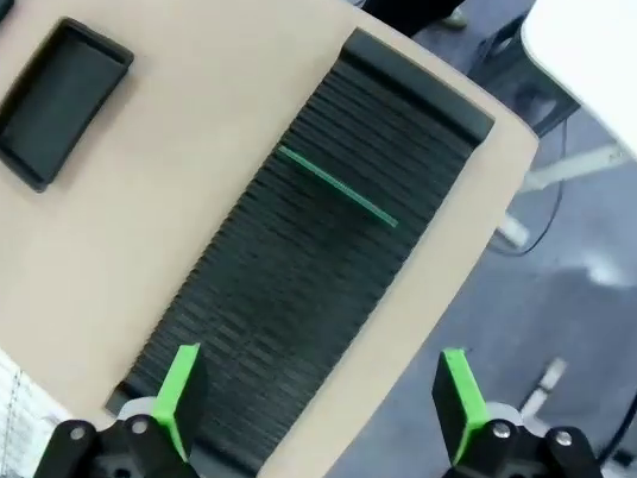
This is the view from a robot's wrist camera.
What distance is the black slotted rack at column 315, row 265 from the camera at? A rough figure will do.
43cm

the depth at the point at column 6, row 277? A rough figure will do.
43cm

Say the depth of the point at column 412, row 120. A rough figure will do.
43cm

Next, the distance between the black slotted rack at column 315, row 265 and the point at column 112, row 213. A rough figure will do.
23cm

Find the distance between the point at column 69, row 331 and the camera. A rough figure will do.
43cm

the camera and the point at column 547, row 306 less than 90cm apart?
no

